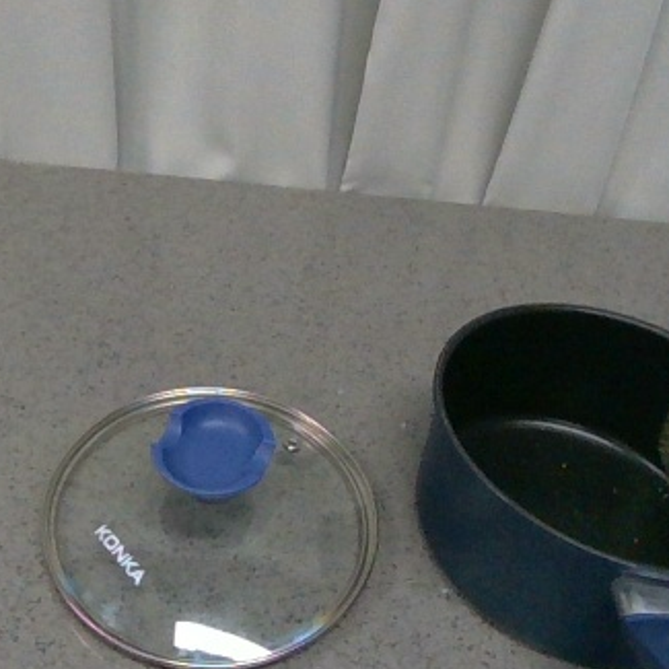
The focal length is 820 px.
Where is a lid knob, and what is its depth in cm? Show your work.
Pixel: (213, 453)
Edges: (169, 420), (260, 477)
Size in the image = sqrt((260 - 169)^2 + (477 - 420)^2) = 107 px
Real size: about 5.4 cm
Distance = focal length * real size / size in the image = 820 * 5.4 / 107 = 41.4 cm
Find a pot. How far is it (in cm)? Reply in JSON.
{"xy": [548, 377], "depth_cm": 47.3}
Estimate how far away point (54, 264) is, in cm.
60.6
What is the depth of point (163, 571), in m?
0.395
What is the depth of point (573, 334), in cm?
45.4
